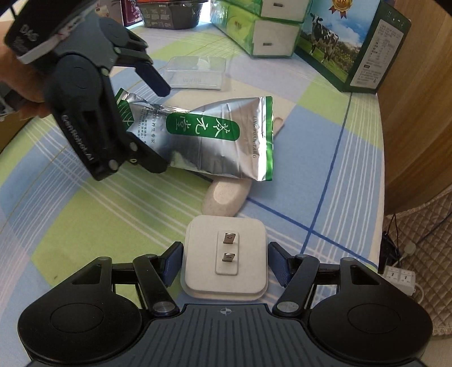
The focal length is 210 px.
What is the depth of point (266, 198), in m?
0.195
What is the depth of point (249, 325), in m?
0.050
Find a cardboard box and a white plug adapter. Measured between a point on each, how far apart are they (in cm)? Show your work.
Cardboard box: pixel (261, 37), depth ~ 29.2 cm
White plug adapter: pixel (225, 251), depth ~ 12.5 cm
Gap in the image plane ~ 31.8 cm
Depth gap = 29.2 - 12.5 = 16.7 cm
Total distance = sqrt(gap in the image plane**2 + depth gap**2) = sqrt(31.8**2 + 16.7**2) = 35.9 cm
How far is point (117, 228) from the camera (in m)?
0.170
